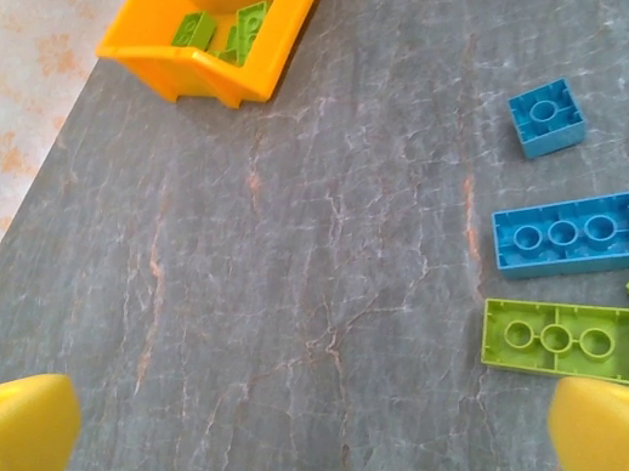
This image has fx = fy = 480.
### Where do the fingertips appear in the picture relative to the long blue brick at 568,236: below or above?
Below

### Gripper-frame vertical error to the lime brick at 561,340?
Down 7.3 cm

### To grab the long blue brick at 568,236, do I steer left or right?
Right

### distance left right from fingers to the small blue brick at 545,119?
Right 12.6 cm

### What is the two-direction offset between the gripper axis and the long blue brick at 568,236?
Right 12.7 cm; down 3.7 cm

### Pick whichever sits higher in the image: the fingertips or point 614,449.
The fingertips

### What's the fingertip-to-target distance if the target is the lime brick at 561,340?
17.3 cm

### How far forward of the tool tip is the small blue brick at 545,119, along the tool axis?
18.8 cm

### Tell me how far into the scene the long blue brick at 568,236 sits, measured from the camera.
23.5 cm

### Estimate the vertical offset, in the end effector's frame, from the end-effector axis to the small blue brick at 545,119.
Up 0.9 cm

